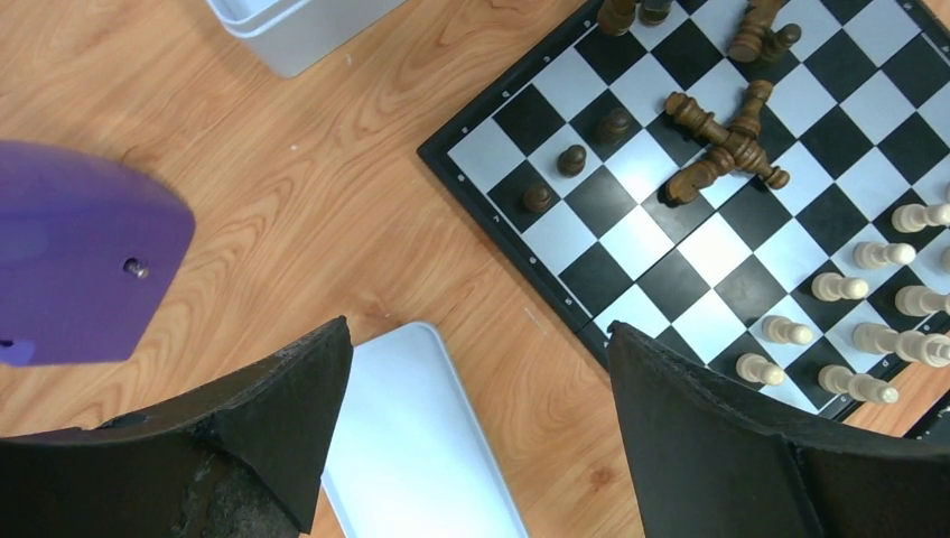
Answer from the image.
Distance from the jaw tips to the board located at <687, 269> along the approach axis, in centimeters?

Around 9.8 cm.

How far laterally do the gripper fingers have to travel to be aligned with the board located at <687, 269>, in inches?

Right by 4.7 in.

